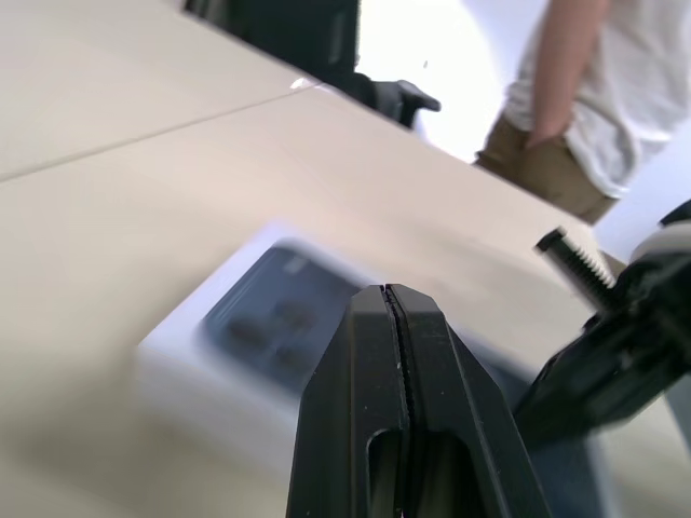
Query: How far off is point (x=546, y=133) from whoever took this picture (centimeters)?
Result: ~88.7 cm
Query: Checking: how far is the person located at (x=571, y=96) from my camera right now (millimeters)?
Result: ~872 mm
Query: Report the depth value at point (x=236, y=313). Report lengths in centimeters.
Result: ~15.0 cm
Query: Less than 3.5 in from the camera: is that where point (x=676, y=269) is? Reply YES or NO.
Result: NO
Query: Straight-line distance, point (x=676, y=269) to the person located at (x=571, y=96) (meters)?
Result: ~0.869 m
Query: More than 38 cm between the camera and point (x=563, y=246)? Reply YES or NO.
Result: NO
